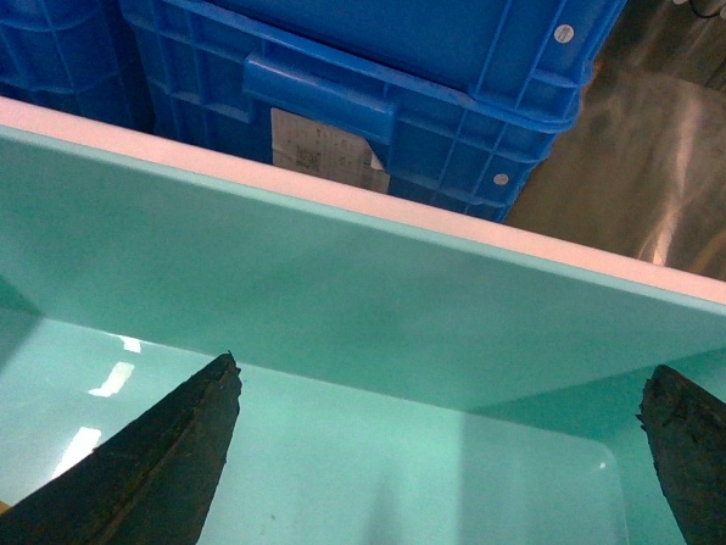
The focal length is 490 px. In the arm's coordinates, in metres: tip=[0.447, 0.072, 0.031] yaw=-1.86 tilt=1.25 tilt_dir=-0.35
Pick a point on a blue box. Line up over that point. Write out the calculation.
Blue box: pixel (68, 51)
Where the gripper would land: (367, 515)
Offset right in the picture ≈ -0.217 m
Offset up in the picture ≈ 0.263 m
Picture right, in the arm's axes = (cos(yaw), sin(yaw)) = (cos(-1.86), sin(-1.86)) = (-0.285, -0.958)
Picture up, in the arm's axes = (-sin(yaw), cos(yaw)) = (0.958, -0.285)
Move = offset right × picture right + offset up × picture up = -0.217 × (-0.285, -0.958) + 0.263 × (0.958, -0.285) = (0.314, 0.133) m
Goal = tip + move = (0.447, 0.072) + (0.314, 0.133) = (0.761, 0.205) m
Length of the move = √(0.314² + 0.133²) = 0.341 m
Already lined up (within 0.02 m)? 0.341 ≥ 0.02, so no
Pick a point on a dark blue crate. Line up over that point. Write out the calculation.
Dark blue crate: pixel (453, 151)
Where the gripper would land: (367, 515)
Offset right in the picture ≈ 0.043 m
Offset up in the picture ≈ 0.226 m
Picture right, in the arm's axes = (cos(yaw), sin(yaw)) = (cos(-1.86), sin(-1.86)) = (-0.285, -0.958)
Picture up, in the arm's axes = (-sin(yaw), cos(yaw)) = (0.958, -0.285)
Move = offset right × picture right + offset up × picture up = 0.043 × (-0.285, -0.958) + 0.226 × (0.958, -0.285) = (0.204, -0.106) m
Goal = tip + move = (0.447, 0.072) + (0.204, -0.106) = (0.651, -0.034) m
Length of the move = √(0.204² + (-0.106)²) = 0.230 m
Already lined up (within 0.02 m)? 0.230 ≥ 0.02, so no
